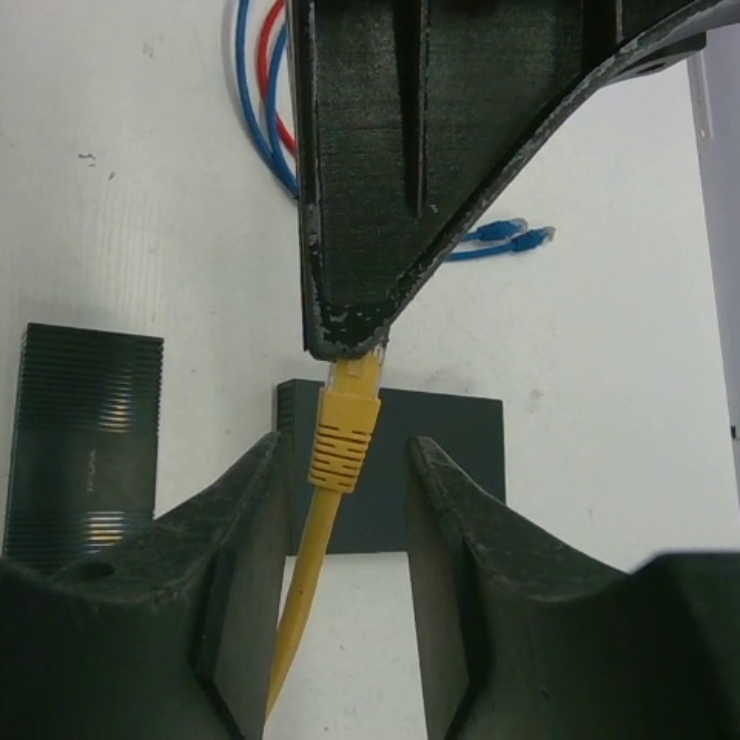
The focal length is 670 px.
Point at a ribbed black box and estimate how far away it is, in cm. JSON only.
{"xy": [79, 504], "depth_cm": 31.6}
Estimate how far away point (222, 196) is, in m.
0.411
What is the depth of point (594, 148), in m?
0.609
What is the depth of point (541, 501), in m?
0.501
